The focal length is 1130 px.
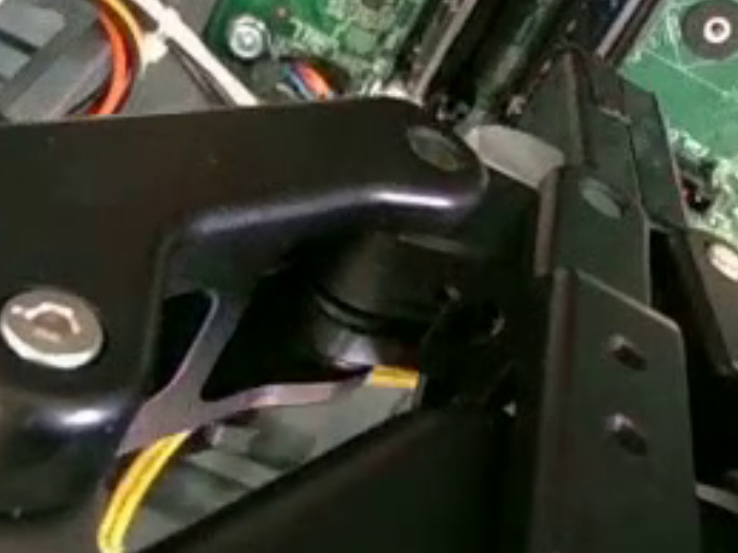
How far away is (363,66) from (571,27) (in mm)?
40

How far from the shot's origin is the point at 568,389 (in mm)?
86

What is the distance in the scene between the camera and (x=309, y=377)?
115 mm

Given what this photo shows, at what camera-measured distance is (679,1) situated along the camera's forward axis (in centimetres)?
19.4

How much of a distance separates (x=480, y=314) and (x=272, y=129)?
0.027 m

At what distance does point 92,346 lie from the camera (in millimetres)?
78

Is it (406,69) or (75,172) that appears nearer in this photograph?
(75,172)

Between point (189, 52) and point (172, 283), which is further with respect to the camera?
point (189, 52)

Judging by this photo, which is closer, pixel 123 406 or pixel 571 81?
pixel 123 406

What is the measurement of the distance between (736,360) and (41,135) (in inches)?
2.62

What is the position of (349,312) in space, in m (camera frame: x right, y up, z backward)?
(-0.002, -0.003, -0.115)

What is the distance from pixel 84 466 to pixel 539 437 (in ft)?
0.102

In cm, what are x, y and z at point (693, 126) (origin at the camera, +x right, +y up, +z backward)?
(6.1, 2.8, -20.7)

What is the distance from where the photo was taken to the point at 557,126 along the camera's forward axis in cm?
14.7

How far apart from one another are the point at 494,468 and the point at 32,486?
0.032 m

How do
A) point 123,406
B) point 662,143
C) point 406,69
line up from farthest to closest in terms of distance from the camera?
point 406,69
point 662,143
point 123,406

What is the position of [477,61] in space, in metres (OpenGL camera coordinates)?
(0.019, 0.038, -0.198)

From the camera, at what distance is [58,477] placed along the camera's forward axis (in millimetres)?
77

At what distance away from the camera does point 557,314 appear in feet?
0.314

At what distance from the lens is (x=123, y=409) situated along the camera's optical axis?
0.077 metres

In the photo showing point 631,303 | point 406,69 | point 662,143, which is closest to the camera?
point 631,303

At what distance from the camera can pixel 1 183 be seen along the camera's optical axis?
8.8 cm

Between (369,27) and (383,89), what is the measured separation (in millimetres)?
12
